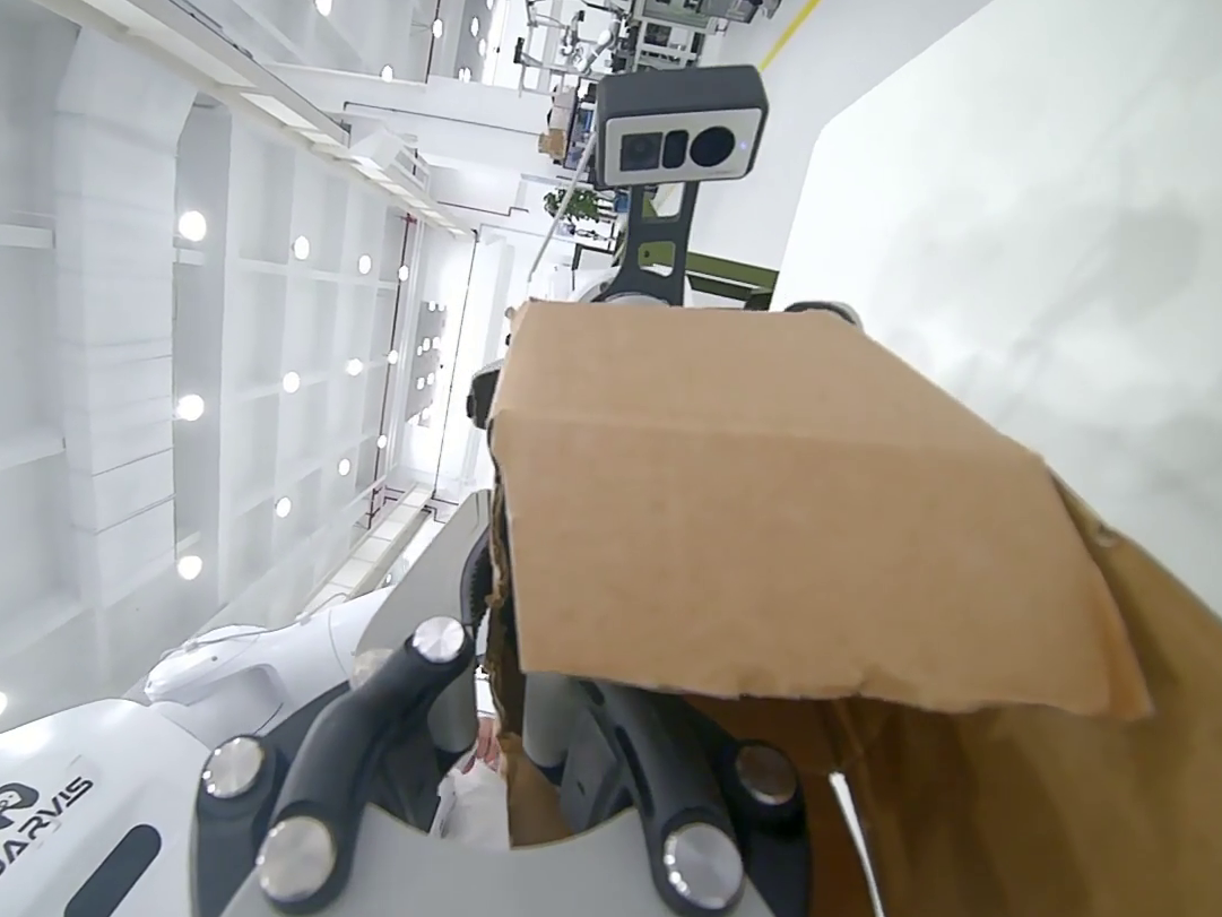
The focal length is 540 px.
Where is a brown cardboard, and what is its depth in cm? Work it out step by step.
Location: (763, 472)
Opposite edges: (507, 493), (1070, 521)
Apparent size = √((1070 − 507)² + (521 − 493)²) = 564 px
Physical size ≈ 7.1 cm
Distance from the camera = focal length × physical size ÷ apparent size = 540 × 7.1 ÷ 564 = 6.8 cm
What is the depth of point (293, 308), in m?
4.890
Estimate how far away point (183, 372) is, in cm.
422.3
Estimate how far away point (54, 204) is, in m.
3.136
